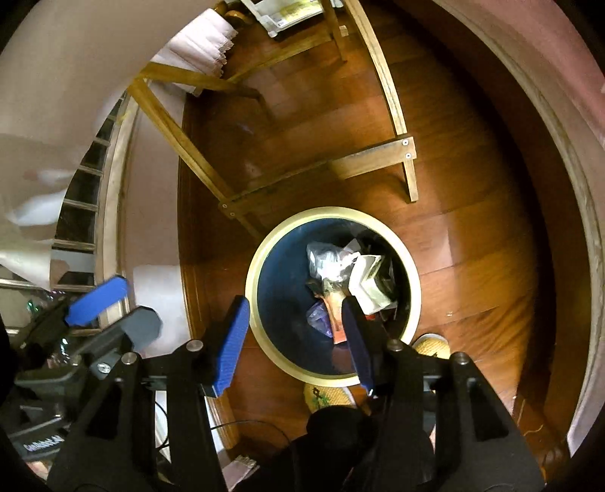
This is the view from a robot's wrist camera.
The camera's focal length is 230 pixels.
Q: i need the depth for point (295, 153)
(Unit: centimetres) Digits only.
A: 62
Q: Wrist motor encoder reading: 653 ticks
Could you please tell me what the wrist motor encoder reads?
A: The wrist motor encoder reads 653 ticks.
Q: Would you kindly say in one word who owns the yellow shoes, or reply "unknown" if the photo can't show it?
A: Unknown
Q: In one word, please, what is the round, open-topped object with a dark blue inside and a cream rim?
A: Bin
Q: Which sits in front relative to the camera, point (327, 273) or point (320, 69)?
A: point (327, 273)
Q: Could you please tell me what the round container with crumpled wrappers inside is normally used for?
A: It is normally used for holding rubbish until it is thrown out.
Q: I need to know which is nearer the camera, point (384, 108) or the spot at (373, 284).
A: spot at (373, 284)
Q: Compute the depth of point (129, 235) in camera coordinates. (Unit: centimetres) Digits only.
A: 50
